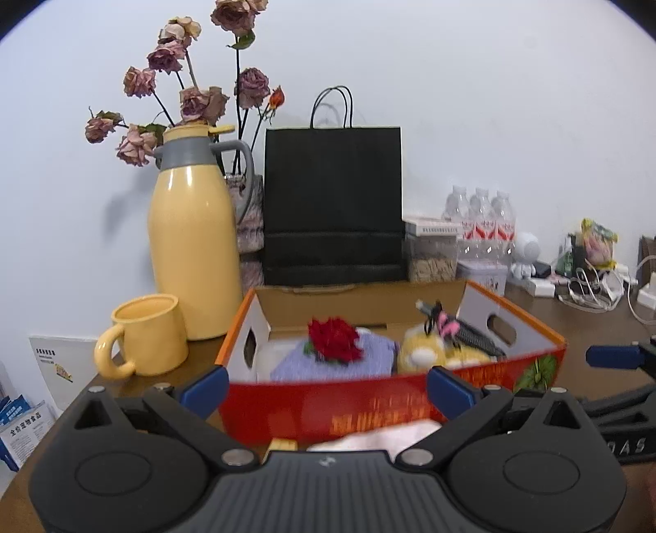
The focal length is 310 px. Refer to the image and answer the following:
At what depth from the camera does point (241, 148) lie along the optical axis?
0.389m

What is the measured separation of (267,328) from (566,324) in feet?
1.714

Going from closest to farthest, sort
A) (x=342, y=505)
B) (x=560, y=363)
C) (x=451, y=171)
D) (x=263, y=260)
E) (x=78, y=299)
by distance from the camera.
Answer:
(x=342, y=505), (x=560, y=363), (x=263, y=260), (x=451, y=171), (x=78, y=299)

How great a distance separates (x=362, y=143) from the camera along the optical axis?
506mm

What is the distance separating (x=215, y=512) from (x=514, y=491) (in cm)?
5.7

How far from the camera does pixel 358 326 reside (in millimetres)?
457

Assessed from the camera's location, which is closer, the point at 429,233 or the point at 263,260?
the point at 429,233

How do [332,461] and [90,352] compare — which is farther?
[90,352]

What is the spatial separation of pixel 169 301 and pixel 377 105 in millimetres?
576

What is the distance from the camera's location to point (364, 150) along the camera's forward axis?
1.670 feet

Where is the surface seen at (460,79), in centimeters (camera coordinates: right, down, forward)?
(32.0, -52.7, 55.1)

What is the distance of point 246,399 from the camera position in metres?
0.212

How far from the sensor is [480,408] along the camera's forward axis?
0.079 metres

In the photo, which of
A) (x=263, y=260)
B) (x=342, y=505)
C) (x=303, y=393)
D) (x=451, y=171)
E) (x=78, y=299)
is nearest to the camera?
(x=342, y=505)

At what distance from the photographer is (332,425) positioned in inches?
8.95

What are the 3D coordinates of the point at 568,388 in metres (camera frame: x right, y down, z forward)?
(0.288, 0.110, 0.270)

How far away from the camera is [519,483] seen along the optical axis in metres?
0.044

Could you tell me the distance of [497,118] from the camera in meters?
0.584

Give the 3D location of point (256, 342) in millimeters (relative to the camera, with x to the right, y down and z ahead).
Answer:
(-86, 56, 355)

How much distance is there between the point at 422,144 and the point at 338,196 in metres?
0.263

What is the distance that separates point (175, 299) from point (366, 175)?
0.385 metres

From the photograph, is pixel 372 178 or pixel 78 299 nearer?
pixel 372 178

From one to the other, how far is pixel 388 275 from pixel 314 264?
143 mm
